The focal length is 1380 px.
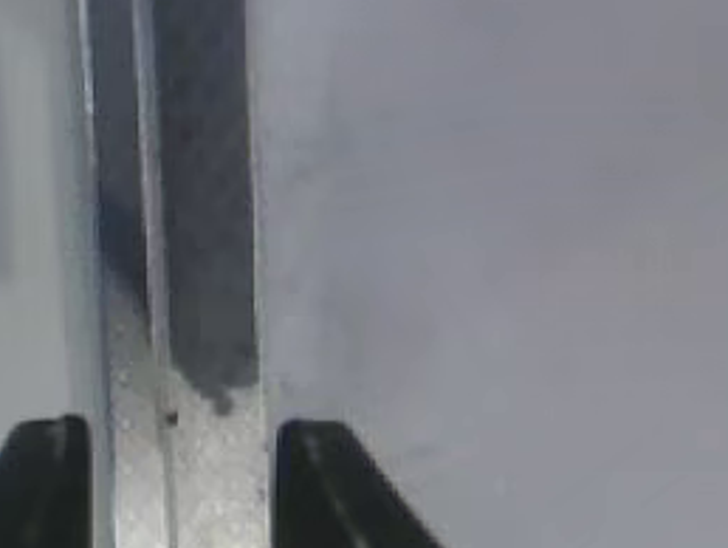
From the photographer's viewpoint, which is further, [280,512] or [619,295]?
[619,295]

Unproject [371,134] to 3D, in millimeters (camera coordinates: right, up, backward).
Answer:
(1, 14, -144)

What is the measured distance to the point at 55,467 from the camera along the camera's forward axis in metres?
0.105

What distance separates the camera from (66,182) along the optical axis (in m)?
0.144

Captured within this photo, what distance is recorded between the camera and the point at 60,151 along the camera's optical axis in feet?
0.470

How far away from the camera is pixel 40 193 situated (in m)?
0.144

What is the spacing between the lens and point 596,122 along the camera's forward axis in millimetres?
149

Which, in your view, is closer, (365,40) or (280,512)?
(280,512)

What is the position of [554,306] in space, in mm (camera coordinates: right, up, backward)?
(20, -3, -155)

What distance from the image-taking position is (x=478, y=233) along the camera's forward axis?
0.150m

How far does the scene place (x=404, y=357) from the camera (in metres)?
0.152

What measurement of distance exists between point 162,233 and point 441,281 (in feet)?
0.099

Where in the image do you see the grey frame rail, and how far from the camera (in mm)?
[173, 88], 138 mm

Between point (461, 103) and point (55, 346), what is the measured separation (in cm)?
5.1

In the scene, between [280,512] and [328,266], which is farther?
[328,266]

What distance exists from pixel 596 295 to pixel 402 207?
0.024 metres

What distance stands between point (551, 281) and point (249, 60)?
0.134ft

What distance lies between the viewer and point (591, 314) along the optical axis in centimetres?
15.6
